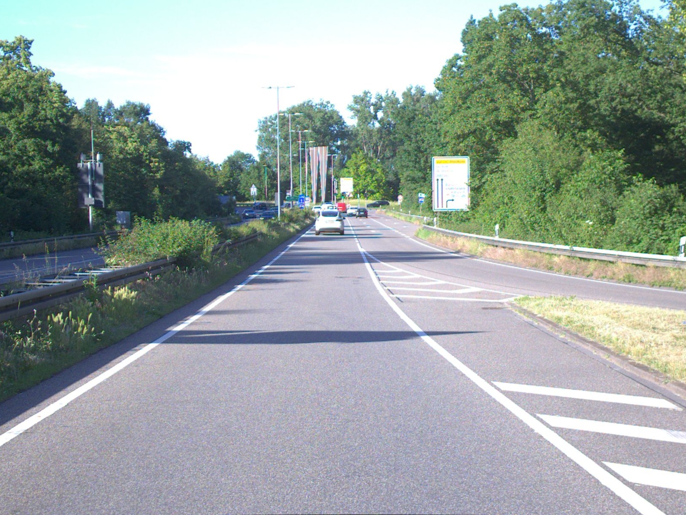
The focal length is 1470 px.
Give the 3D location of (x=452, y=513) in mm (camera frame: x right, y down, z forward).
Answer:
(594, 1373, 7965)

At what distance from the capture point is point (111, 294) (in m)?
22.0

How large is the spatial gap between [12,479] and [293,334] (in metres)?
11.7

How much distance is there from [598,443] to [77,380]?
600 cm

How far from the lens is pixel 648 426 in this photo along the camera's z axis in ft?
37.7

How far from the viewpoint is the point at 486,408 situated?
41.1 ft

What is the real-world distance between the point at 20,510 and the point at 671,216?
44.1 meters

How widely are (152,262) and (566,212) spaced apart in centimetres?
3556

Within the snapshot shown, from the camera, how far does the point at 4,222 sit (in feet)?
257

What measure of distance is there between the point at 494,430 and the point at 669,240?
1527 inches

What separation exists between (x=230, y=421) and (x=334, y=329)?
1002 centimetres

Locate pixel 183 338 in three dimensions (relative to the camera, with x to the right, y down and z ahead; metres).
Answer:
(-2.16, 1.09, 19.85)

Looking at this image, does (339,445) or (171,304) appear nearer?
(339,445)

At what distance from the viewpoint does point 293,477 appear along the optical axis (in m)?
9.08

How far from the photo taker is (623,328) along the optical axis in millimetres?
20711

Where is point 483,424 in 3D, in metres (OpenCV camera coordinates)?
(1.09, 1.29, 11.42)

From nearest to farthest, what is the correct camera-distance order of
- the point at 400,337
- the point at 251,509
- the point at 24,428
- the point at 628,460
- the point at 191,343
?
1. the point at 251,509
2. the point at 628,460
3. the point at 24,428
4. the point at 191,343
5. the point at 400,337

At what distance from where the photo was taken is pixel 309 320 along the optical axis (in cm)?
2360

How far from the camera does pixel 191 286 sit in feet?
97.3

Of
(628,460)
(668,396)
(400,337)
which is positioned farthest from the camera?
(400,337)

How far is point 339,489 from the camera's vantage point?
8629 mm

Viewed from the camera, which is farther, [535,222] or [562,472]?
[535,222]

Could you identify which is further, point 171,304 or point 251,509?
point 171,304
